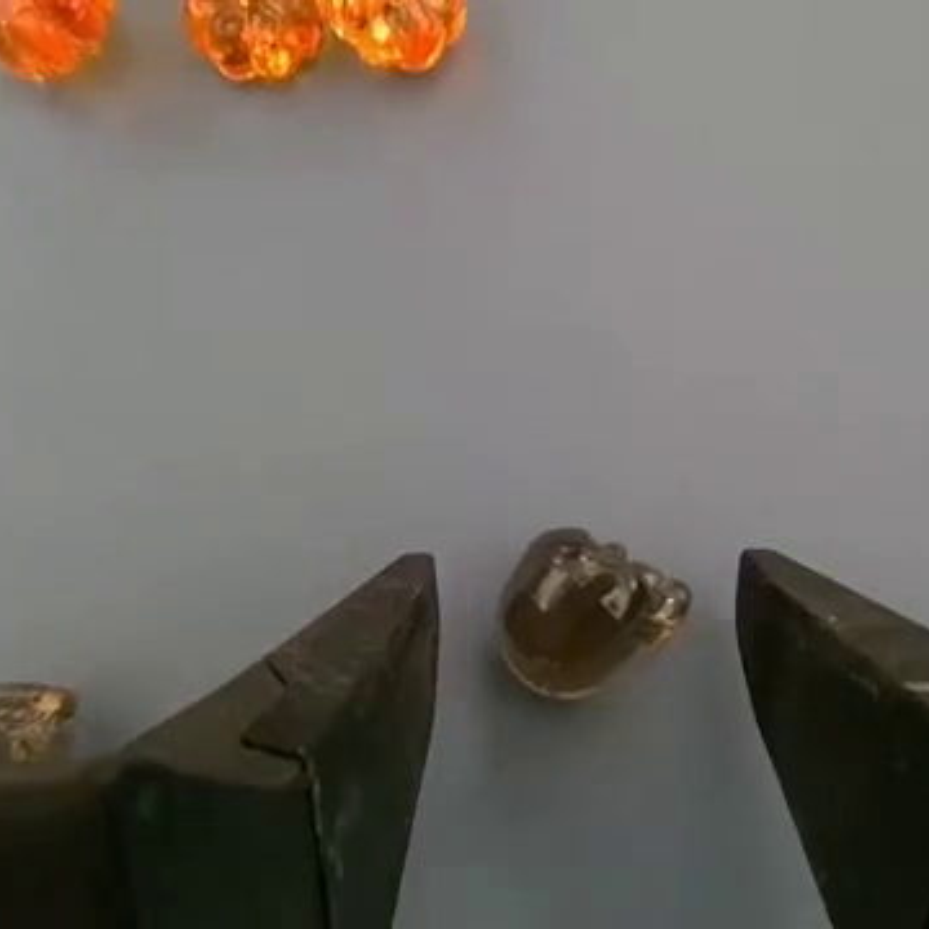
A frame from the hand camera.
left or right from the gripper to the orange bead located at (34, 47):
left
the orange bead located at (34, 47) height off gripper centerline, wrist view (m; use signs: + is down):
-0.071
the orange bead located at (34, 47) forward offset from fingertips along the gripper's axis (m):
0.048
